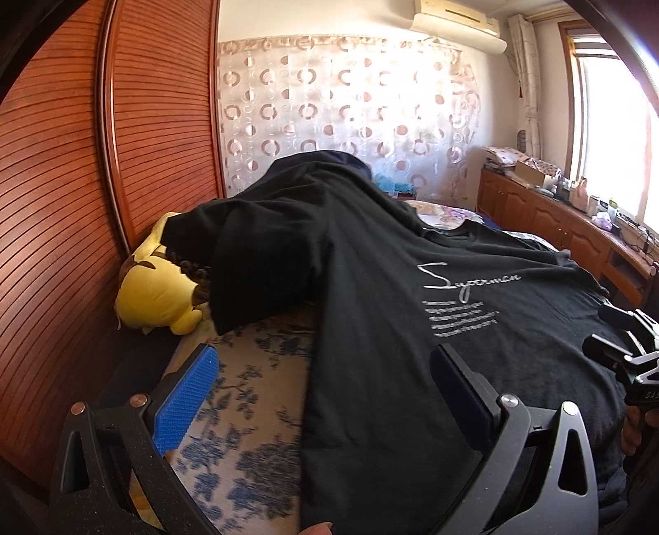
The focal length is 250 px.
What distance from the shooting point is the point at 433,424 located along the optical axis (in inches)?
5.95

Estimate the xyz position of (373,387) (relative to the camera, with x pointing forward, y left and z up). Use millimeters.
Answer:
(175, -37, -82)

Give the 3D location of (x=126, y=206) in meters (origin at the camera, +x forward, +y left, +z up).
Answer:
(0.524, 0.544, 0.194)

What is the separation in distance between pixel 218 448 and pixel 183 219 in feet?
0.678

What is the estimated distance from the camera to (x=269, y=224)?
0.662ft

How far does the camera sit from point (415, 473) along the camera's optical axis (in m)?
0.121

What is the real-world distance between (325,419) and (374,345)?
0.075 metres

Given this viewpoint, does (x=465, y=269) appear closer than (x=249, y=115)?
Yes

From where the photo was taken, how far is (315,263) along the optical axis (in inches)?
7.34

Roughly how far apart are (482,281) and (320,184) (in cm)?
25.1

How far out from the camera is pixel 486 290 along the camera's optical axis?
0.286 meters

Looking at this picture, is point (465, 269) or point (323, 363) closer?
point (323, 363)

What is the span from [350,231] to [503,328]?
0.667 feet

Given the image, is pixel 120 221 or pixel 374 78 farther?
pixel 374 78

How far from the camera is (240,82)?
1.532 m

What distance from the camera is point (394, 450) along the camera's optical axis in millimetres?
137

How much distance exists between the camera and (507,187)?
151.4cm

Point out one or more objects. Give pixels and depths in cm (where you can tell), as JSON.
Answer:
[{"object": "wooden wardrobe", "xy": [82, 164]}, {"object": "black T-shirt", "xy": [412, 329], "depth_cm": 22.3}, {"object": "floral bed cover", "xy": [243, 416], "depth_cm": 16.6}, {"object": "yellow plush toy", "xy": [156, 292], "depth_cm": 47.8}, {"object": "patterned curtain", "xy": [350, 103], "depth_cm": 162.5}]
